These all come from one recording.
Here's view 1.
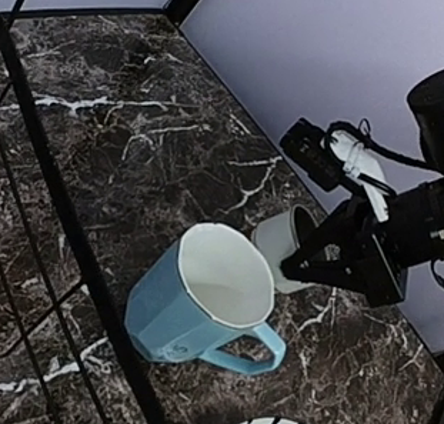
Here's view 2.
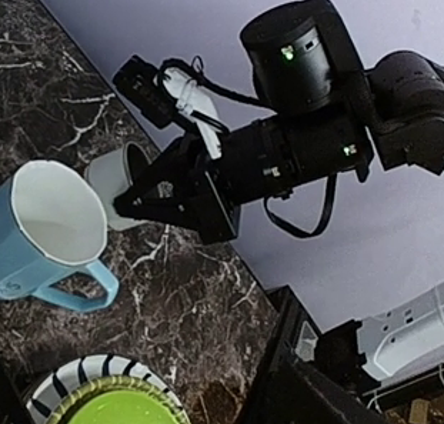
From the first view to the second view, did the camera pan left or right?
Right.
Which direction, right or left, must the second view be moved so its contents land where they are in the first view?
Right.
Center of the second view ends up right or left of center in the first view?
Right.
